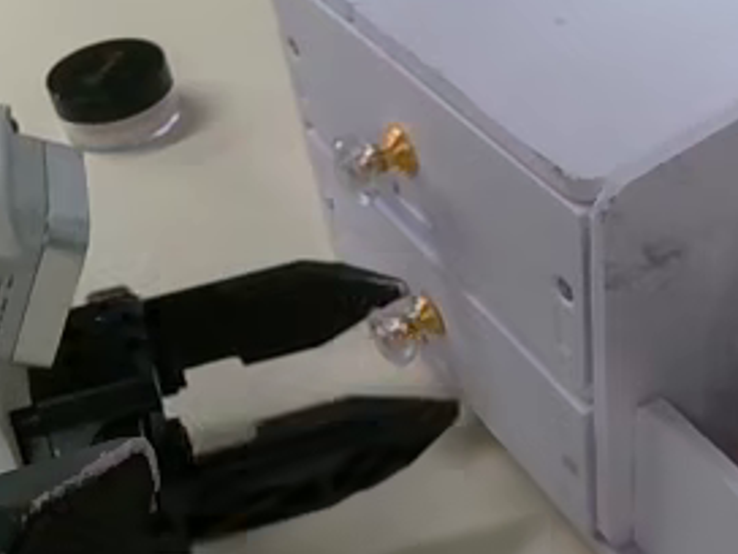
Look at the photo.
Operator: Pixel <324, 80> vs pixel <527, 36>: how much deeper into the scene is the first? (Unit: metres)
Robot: 0.056
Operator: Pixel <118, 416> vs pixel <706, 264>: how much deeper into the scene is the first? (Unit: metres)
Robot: 0.038
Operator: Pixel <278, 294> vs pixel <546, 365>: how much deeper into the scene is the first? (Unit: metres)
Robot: 0.045
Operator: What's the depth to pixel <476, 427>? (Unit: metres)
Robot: 0.314
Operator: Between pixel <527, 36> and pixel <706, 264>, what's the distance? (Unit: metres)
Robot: 0.067
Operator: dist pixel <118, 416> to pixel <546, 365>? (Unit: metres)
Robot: 0.101
